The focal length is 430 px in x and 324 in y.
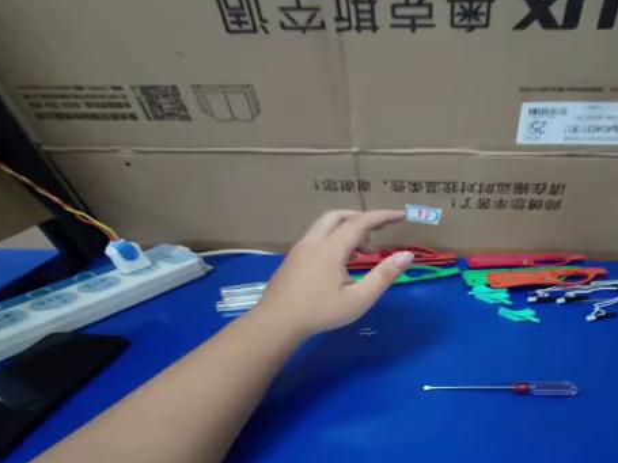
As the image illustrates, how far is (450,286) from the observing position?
18.73 inches

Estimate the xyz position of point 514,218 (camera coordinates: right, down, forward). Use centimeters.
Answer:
(24.9, -2.7, 51.5)

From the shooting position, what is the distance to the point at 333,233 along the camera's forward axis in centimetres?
34.8

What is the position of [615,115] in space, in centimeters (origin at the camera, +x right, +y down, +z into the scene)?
(29.2, -15.0, 41.1)

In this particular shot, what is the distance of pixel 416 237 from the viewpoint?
57.9 cm

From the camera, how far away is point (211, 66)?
0.510 m

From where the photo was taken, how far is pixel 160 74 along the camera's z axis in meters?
0.528

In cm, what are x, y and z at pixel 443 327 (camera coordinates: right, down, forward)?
(12.9, 12.1, 39.9)

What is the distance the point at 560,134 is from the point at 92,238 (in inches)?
23.67

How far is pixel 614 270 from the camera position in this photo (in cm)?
45.7

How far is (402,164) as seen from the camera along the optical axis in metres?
0.512

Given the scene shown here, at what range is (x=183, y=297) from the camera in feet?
1.921

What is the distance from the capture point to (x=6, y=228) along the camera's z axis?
0.592 metres
